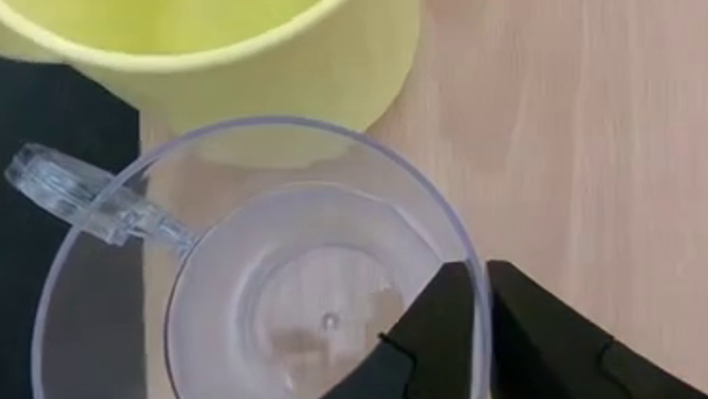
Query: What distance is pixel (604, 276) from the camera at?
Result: 175 mm.
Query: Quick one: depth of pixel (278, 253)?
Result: 149 mm.
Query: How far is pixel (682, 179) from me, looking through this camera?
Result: 177 mm.
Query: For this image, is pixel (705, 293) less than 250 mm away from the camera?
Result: Yep.
